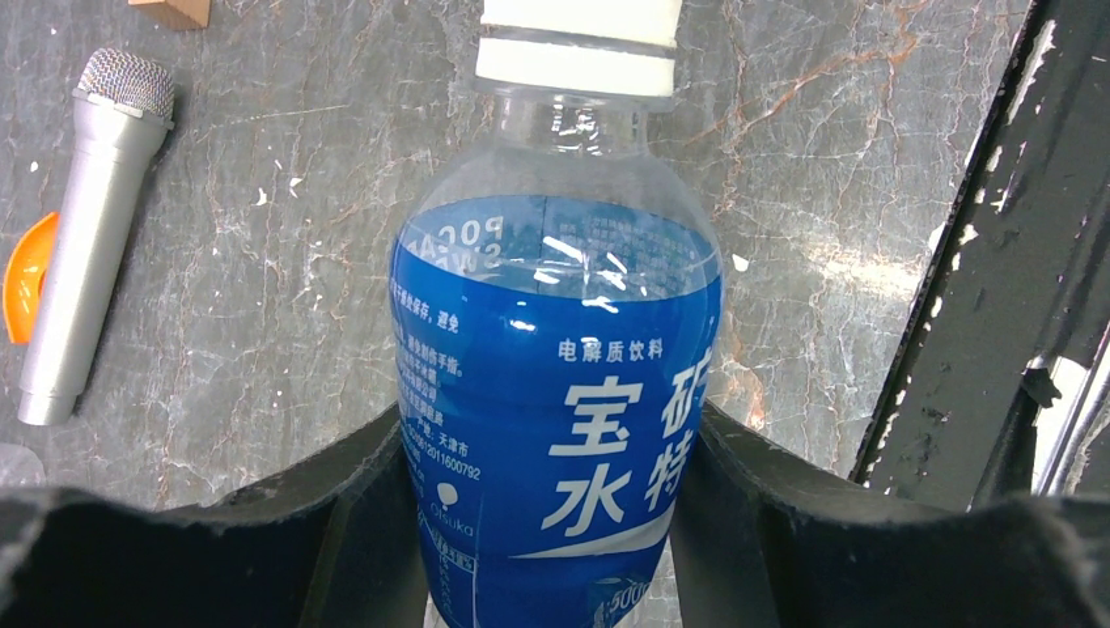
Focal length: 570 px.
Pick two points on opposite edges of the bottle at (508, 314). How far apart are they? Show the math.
Physical span ≈ 5.1 cm
Endpoints: (393, 314), (720, 314)
Apparent span = 720 - 393 = 327 px
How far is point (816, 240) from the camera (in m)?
0.25
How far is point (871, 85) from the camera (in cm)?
25.1
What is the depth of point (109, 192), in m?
0.34
